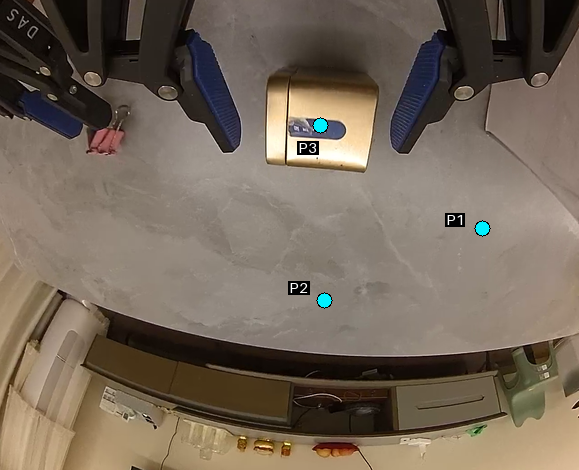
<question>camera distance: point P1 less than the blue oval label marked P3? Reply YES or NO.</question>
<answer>NO</answer>
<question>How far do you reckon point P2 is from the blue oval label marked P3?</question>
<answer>approximately 20.0 cm</answer>
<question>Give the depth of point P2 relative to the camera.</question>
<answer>approximately 28.0 cm</answer>
